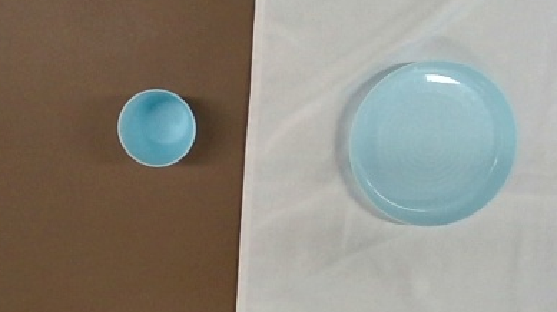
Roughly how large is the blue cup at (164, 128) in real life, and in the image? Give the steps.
Actual size ≈ 8.5 cm
Edges: (118, 128), (196, 128)
Size in the image = 196 − 118 = 78 px
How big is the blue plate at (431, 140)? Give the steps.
Actual size ≈ 19.7 cm
Edges: (341, 143), (516, 143)
Size in the image = 516 − 341 = 175 px
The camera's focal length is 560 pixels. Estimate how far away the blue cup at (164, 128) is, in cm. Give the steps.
Depth = focal length × actual size / size in the image = 560 × 8.5 / 78 = 61.0 cm
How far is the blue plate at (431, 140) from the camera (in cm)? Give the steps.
Depth = focal length × actual size / size in the image = 560 × 19.7 / 175 = 63.0 cm
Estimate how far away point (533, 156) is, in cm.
62.9
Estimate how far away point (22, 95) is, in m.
0.629
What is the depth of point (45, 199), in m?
0.645
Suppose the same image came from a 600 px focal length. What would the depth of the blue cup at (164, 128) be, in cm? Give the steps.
Depth = focal length × actual size / size in the image = 600 × 8.5 / 78 = 65.4 cm
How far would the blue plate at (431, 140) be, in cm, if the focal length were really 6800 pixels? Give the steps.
Depth = focal length × actual size / size in the image = 6800 × 19.7 / 175 = 765.5 cm
